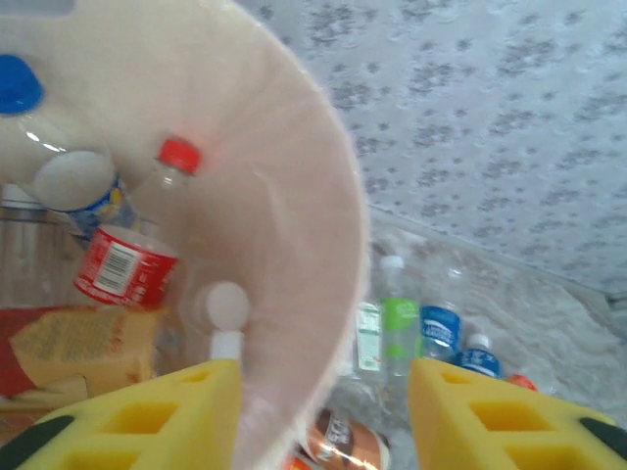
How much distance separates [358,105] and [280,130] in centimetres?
23.1

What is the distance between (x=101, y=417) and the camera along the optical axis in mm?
63

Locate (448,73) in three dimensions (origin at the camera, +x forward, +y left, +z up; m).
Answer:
(0.388, -0.132, 0.164)

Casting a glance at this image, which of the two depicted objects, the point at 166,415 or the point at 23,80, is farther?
the point at 23,80

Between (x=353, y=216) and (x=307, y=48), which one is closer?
(x=353, y=216)

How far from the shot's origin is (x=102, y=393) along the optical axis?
20.5 cm

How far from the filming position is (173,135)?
29.4 centimetres

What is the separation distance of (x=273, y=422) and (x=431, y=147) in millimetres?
420

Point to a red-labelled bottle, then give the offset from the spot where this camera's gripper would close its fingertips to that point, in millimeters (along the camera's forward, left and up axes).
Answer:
(127, 259), offset (172, 133, 18)

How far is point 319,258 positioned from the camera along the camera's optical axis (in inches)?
8.48

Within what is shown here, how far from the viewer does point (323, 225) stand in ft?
0.708

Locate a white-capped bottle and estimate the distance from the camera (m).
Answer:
(224, 315), 0.294 m

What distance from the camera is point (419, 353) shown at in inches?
18.66

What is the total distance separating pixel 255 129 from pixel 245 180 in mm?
43

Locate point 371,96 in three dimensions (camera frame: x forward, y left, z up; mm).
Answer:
(424, -59, 154)

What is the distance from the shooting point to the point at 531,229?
0.632 meters

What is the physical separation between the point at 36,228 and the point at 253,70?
0.221 meters

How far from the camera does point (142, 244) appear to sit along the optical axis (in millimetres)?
270
